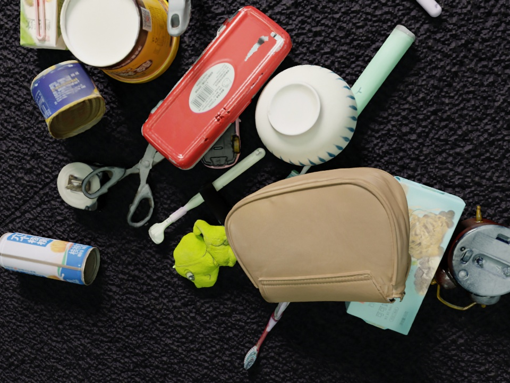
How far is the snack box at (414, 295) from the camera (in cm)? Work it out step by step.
Edges: (433, 187), (377, 327)
Physical span ≈ 17.8 cm
Span in the image = √((433 - 377)² + (327 - 187)²) = 151 px
Focal length ≈ 490 px
Depth = focal length × physical span / span in the image = 490 × 17.8 / 151 = 57.8 cm
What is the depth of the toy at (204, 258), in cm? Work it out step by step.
Edges: (223, 226), (181, 276)
Physical span ≈ 8.5 cm
Span in the image = √((223 - 181)² + (276 - 226)²) = 65 px
Depth = focal length × physical span / span in the image = 490 × 8.5 / 65 = 64.1 cm
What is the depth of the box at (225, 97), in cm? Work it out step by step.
Edges: (271, 20), (161, 155)
Physical span ≈ 20.5 cm
Span in the image = √((271 - 161)² + (155 - 20)²) = 174 px
Depth = focal length × physical span / span in the image = 490 × 20.5 / 174 = 57.7 cm
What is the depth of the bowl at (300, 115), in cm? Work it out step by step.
Edges: (254, 114), (358, 114)
Physical span ≈ 11.7 cm
Span in the image = 358 - 254 = 104 px
Depth = focal length × physical span / span in the image = 490 × 11.7 / 104 = 55.1 cm
